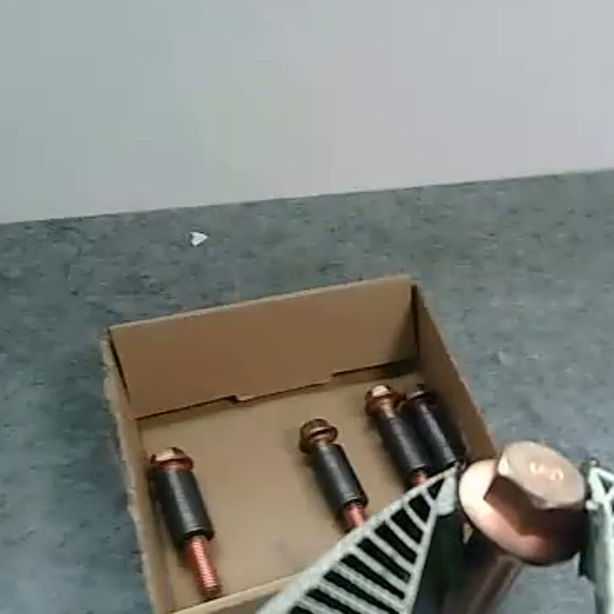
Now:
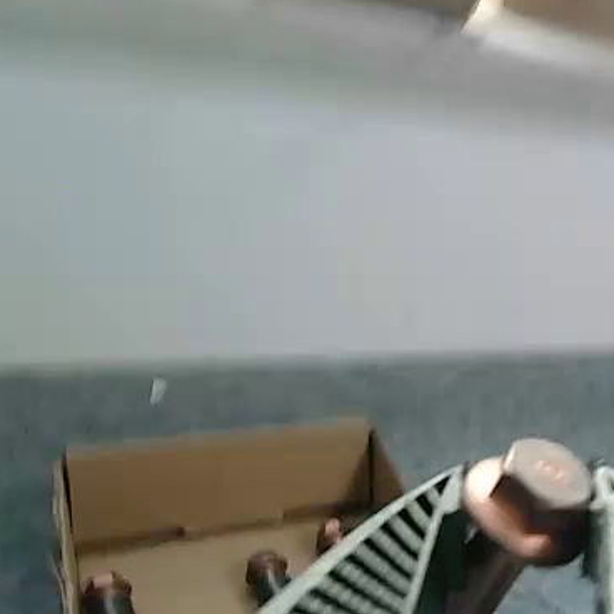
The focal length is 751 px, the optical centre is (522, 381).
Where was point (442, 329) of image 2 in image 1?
[488, 155]
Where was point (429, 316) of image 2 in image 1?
[473, 141]
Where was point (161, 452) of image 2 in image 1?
[203, 329]
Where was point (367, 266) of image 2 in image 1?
[402, 90]
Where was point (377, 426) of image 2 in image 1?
[421, 277]
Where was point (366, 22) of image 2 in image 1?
out of view
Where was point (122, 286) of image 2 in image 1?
[144, 131]
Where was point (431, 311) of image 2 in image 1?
[475, 136]
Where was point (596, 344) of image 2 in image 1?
out of view
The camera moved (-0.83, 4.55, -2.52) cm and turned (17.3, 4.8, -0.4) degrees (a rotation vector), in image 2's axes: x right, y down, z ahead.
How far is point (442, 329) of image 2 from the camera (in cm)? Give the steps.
Match in image 1: (488, 155)
Lens distortion: small
Without the rotation = (488, 155) rotated by (-17.3, -4.8, 0.4) degrees = (428, 387)
Disparity in y = 387 - 329 = 58 px
Pixels from centre = 387 - 381 = 6 px
Depth = (focal length × move down - pixels from centre × move ahead) / disparity = (751 × 4.55 - 6 × (-2.52)) / 58 = (3417.05 - (-15.12)) / 58 = 3432.17 / 58 = 59.2 cm
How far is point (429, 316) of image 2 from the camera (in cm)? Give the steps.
Match in image 1: (473, 141)
Lens distortion: small
Without the rotation = (473, 141) rotated by (-17.3, -4.8, 0.4) degrees = (414, 374)
Disparity in y = 374 - 316 = 58 px
Pixels from centre = 374 - 381 = -7 px
Depth = (focal length × move down - pixels from centre × move ahead) / disparity = (751 × 4.55 - (-7) × (-2.52)) / 58 = (3417.05 - 17.64) / 58 = 3399.41 / 58 = 58.6 cm
